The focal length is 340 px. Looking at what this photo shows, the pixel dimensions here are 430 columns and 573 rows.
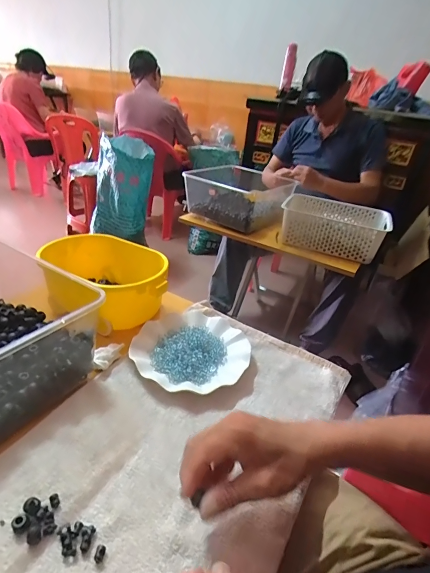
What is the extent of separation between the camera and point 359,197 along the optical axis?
1389mm

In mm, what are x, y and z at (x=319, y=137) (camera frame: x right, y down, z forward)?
(464, -656, 1479)

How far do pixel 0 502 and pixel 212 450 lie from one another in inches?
9.19

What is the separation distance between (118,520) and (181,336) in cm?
26.5

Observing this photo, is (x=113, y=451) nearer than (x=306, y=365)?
Yes

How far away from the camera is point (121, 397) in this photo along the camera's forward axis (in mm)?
463

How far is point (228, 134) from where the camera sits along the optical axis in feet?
8.802

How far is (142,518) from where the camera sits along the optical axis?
33.9 centimetres

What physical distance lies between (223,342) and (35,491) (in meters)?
0.314

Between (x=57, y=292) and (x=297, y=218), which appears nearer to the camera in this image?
(x=57, y=292)

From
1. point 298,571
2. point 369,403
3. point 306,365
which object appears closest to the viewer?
point 298,571

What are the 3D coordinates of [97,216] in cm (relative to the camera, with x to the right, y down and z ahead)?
(-60.8, -36.4, 173.2)

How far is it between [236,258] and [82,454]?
1.743 meters

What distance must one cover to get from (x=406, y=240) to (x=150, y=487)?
1.609 m

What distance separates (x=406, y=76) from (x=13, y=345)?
7.087 feet

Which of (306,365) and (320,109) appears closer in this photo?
(306,365)

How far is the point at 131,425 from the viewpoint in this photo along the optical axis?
16.82 inches

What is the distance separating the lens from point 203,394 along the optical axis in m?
0.460

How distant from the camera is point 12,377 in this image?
1.383ft

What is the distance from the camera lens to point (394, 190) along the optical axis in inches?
69.00

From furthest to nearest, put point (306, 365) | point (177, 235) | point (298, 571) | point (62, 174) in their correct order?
point (62, 174), point (177, 235), point (306, 365), point (298, 571)

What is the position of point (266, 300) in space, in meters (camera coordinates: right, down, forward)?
(0.266, 0.074, 1.733)

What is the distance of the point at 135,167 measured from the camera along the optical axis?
1.555m
